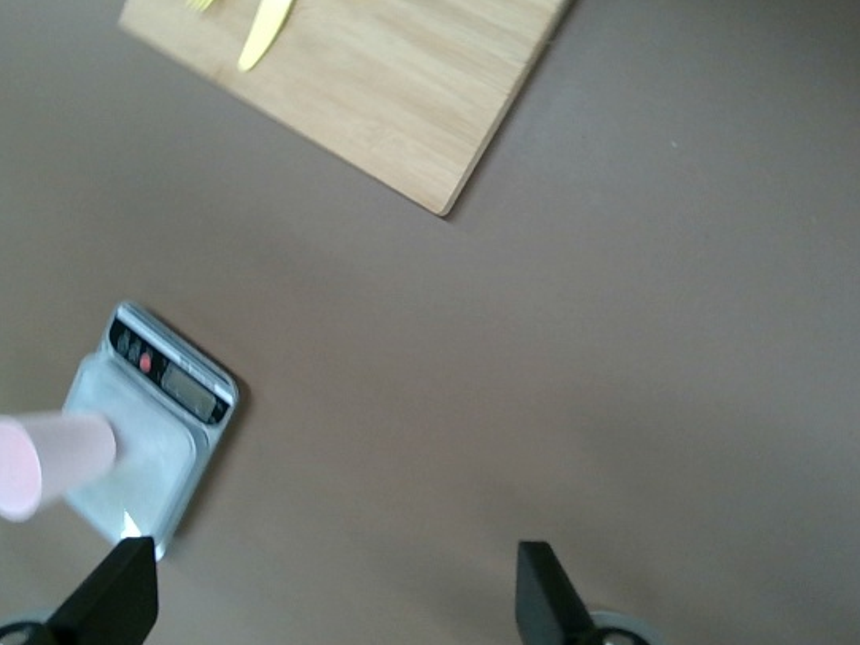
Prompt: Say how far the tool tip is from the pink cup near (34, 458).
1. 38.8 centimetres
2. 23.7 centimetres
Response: 1

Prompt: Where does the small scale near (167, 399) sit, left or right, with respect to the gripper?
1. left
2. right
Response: 1

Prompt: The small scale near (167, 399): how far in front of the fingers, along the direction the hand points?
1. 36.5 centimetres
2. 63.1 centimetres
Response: 1

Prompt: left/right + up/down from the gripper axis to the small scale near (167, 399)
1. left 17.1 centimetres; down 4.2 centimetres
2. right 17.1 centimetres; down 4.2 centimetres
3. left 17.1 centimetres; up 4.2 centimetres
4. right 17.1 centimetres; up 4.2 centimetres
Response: 1

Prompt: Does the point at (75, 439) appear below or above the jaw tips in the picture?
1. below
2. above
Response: 2

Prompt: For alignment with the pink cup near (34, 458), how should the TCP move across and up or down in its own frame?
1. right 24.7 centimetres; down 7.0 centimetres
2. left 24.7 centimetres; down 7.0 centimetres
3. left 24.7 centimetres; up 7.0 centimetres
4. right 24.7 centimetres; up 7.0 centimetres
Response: 2

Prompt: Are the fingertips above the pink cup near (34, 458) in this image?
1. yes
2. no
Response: 2

